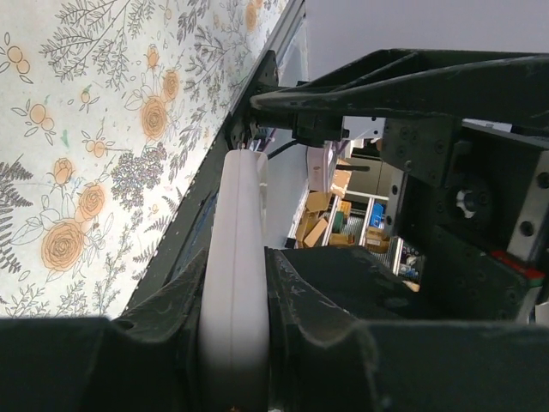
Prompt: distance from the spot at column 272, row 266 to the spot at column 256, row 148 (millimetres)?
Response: 518

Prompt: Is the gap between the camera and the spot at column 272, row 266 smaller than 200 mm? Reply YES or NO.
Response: YES

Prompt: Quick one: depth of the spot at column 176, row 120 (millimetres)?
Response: 386

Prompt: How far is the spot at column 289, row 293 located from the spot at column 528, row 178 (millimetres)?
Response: 120

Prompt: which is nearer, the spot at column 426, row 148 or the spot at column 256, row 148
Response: spot at column 426, row 148

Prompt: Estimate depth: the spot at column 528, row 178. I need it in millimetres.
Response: 156

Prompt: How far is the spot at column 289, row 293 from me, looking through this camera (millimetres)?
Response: 99

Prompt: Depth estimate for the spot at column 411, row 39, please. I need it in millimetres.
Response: 750

